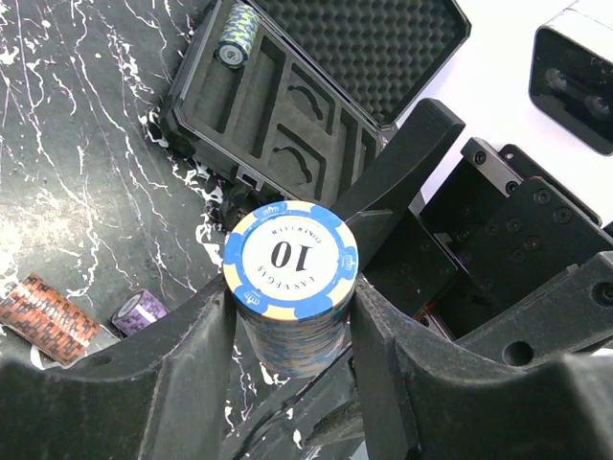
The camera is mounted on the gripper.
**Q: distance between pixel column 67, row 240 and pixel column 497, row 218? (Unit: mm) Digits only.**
344

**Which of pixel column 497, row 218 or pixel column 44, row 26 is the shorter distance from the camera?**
pixel column 497, row 218

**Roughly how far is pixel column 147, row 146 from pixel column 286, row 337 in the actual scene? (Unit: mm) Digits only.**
368

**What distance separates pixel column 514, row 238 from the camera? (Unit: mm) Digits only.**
167

